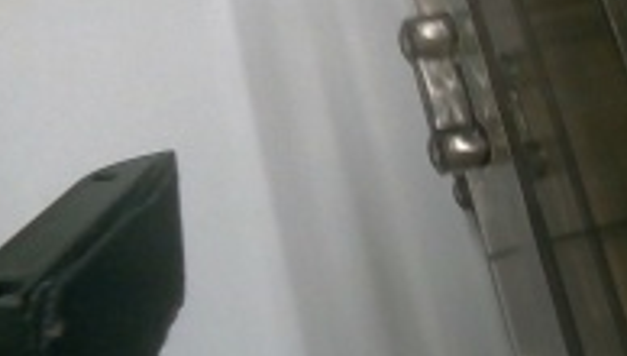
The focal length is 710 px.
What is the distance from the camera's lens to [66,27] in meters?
0.235

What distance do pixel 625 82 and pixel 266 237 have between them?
0.122m

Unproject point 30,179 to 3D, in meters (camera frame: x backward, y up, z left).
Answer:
(-0.223, 0.000, 0.085)

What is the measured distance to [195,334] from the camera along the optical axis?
0.216 m

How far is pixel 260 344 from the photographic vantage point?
0.710 ft

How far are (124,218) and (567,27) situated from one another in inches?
4.42

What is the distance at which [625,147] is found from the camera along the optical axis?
0.144 meters

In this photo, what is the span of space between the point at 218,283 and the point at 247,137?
0.047 meters

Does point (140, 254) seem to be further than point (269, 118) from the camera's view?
No

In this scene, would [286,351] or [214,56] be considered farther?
[214,56]

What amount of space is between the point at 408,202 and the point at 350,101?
3.9 centimetres

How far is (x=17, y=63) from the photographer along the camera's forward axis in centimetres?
23.1

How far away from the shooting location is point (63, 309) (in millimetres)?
68

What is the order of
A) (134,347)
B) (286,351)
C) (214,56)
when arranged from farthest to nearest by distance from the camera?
(214,56) → (286,351) → (134,347)

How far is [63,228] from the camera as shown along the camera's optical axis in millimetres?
76

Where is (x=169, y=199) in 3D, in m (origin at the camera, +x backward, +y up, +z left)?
(-0.092, -0.003, 0.018)

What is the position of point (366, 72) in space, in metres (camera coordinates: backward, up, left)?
(-0.240, 0.036, -0.019)

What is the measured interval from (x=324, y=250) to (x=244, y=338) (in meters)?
0.036

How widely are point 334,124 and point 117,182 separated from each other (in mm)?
152

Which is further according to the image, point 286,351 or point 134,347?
point 286,351

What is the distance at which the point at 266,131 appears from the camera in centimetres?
23.2

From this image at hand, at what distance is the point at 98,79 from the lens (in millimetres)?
232

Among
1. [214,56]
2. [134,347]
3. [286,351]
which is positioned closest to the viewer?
[134,347]
